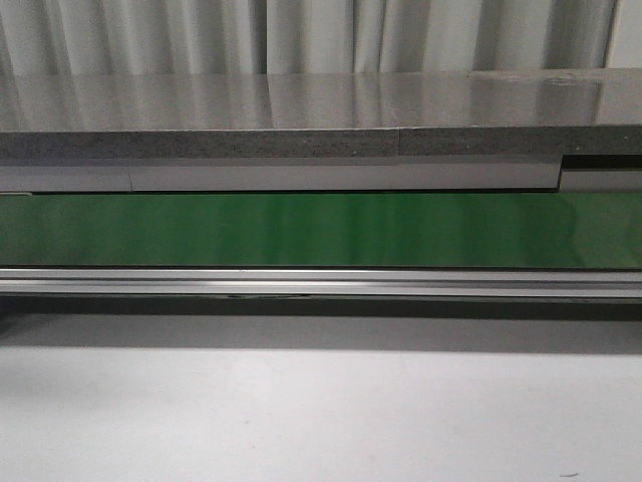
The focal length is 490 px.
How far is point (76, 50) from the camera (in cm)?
124.3
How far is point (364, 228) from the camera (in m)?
0.415
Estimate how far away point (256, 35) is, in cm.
123.2
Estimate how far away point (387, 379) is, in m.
0.347
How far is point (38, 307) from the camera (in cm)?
43.7
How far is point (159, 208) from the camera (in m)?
0.465
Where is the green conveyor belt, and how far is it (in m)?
(439, 230), 0.406 m
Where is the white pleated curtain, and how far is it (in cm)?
(38, 37), 126.8 cm
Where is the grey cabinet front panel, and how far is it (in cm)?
(287, 173), 69.2 cm
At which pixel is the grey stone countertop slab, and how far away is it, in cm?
(592, 109), 121.2 cm
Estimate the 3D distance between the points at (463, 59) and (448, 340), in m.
1.008
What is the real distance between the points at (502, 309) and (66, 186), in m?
0.611
